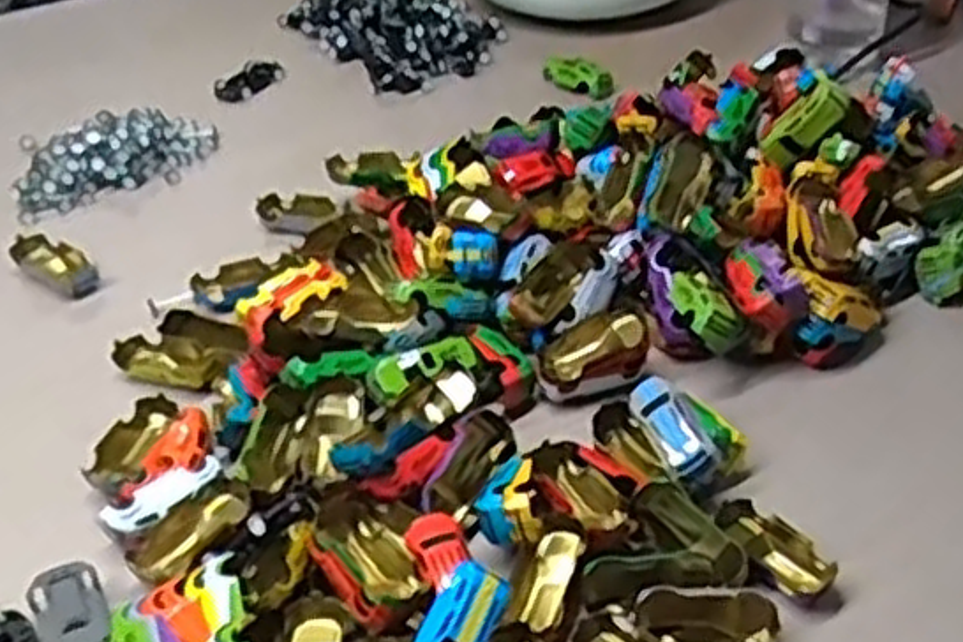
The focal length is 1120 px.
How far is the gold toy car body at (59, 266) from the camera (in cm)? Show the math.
Edge pixels: (14, 239), (98, 288)
True span: about 6.4 cm
Span in the image = sqrt((98 - 14)^2 + (288 - 239)^2) = 97 px
Distance = focal length * true span / span in the image = 1120 * 6.4 / 97 = 73.9 cm
